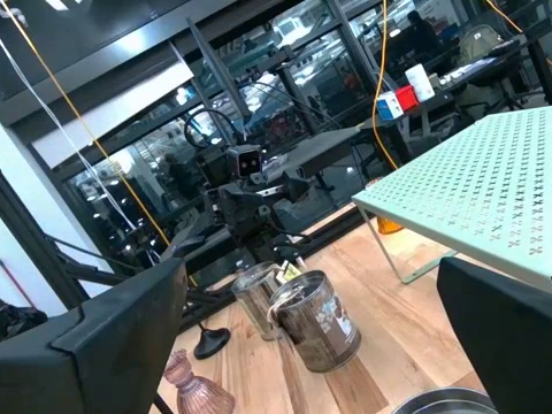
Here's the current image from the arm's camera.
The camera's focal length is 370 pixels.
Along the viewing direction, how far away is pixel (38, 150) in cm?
300.2
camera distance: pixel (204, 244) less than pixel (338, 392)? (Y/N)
N
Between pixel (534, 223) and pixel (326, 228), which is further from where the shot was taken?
pixel (326, 228)
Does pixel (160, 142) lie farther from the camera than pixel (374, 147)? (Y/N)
Y
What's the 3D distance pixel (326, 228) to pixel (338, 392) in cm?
47.9
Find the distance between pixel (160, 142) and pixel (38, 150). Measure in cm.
93.8
